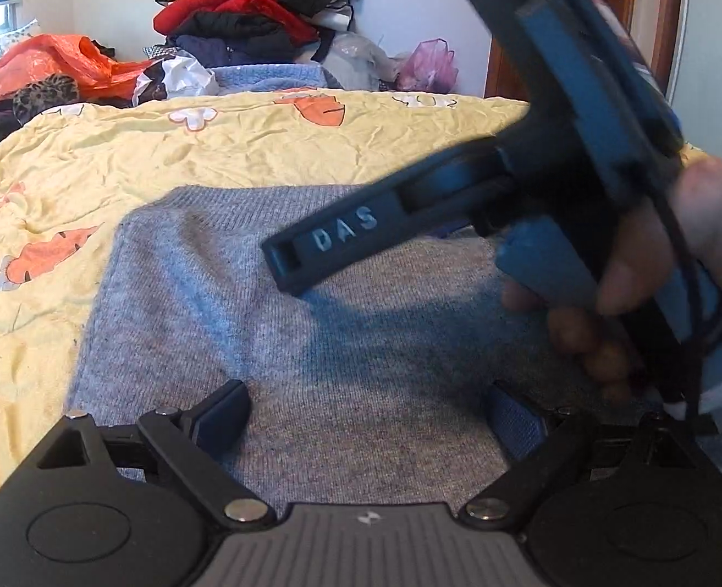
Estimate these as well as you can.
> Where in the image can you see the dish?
This photo doesn't show any dish.
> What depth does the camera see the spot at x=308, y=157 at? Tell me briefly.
The spot at x=308, y=157 lies at roughly 0.367 meters from the camera.
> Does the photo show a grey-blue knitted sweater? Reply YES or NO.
YES
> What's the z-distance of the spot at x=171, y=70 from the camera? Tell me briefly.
The camera is separated from the spot at x=171, y=70 by 0.663 meters.
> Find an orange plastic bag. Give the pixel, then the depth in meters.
x=54, y=62, 0.593 meters
